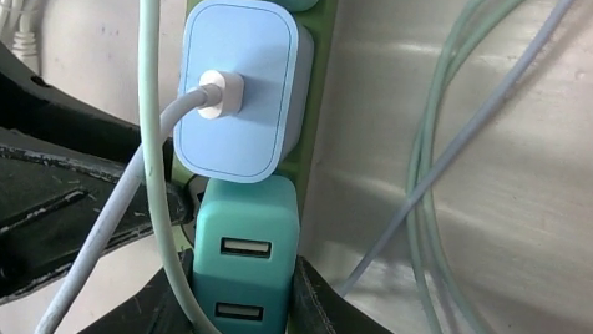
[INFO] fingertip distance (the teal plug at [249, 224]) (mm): 27
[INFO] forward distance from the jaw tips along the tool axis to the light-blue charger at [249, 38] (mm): 30
